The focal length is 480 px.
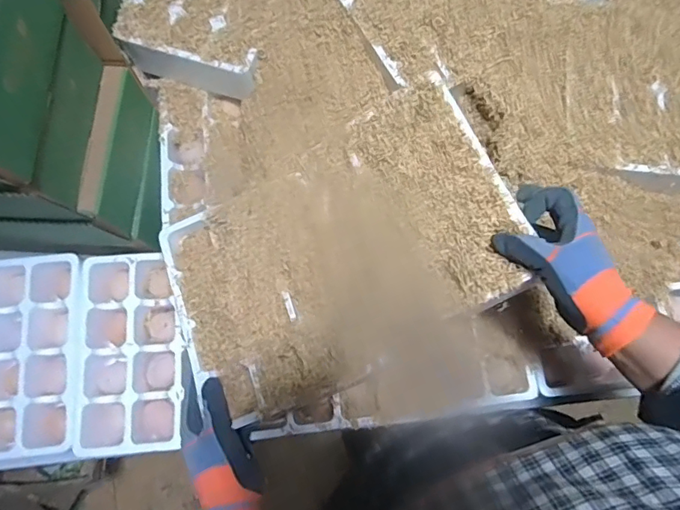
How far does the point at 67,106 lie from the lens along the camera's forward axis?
509 mm

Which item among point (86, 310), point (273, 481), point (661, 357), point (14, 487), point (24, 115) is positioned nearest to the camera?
point (661, 357)

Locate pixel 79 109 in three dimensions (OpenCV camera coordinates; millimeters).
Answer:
(-282, -158, 531)

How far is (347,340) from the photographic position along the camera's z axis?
494mm

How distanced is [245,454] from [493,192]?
35.3cm

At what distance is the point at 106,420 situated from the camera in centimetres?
58.9

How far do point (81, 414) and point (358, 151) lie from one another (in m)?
0.456

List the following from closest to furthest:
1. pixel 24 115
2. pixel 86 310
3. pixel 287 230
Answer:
pixel 24 115, pixel 287 230, pixel 86 310

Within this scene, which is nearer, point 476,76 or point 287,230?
point 287,230

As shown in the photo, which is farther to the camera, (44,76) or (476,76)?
(476,76)

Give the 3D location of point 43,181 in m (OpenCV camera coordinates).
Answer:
(-0.284, -0.070, 0.471)

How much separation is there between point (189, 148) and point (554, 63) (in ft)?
1.655

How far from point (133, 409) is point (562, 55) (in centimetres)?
70.3

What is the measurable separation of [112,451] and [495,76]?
0.656m

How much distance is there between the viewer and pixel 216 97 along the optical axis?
0.702 m

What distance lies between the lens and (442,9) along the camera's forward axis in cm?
63.0

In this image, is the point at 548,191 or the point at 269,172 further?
the point at 269,172

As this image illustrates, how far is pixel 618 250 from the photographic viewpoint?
612 mm

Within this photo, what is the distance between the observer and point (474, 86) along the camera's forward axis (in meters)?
0.625

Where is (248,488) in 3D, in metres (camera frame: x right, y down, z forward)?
(-0.087, 0.223, 0.464)

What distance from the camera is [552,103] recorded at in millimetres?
601

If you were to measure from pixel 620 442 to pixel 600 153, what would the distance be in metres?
0.392

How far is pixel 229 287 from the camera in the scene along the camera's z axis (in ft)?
1.730
